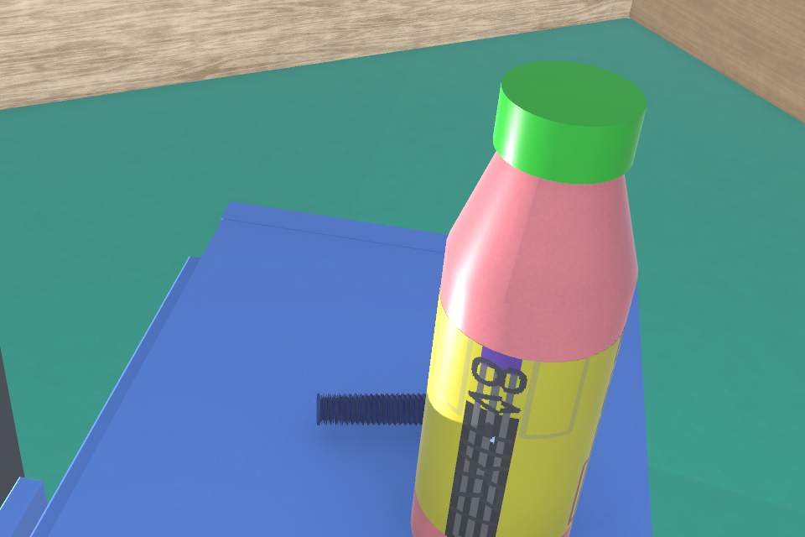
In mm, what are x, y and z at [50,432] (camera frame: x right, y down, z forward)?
(-702, 327, 2067)

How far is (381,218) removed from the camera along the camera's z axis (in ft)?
9.194

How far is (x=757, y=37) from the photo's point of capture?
359.4 cm

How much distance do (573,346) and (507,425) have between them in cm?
2.7

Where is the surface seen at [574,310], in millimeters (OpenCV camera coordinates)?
(36, 9, 219)

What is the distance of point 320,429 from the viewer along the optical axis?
0.316 metres

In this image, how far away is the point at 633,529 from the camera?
294 millimetres

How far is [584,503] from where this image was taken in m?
0.300

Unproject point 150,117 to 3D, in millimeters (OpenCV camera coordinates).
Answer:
(-768, -462, 3156)

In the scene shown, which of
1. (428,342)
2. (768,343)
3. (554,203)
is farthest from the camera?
(768,343)

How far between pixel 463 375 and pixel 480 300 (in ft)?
0.073

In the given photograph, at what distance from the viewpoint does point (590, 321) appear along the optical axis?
22.2 cm

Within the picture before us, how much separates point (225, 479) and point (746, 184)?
304.6 centimetres

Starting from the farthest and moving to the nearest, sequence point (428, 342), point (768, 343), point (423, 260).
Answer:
point (768, 343) > point (423, 260) > point (428, 342)

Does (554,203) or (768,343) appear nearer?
(554,203)

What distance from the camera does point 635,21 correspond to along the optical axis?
162.35 inches

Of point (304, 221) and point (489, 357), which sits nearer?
point (489, 357)

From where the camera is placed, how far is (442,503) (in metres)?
0.263

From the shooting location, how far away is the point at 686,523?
201.2cm

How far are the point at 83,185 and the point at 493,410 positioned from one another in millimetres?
2736

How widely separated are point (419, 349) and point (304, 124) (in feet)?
9.525

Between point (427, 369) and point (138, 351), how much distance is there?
102mm
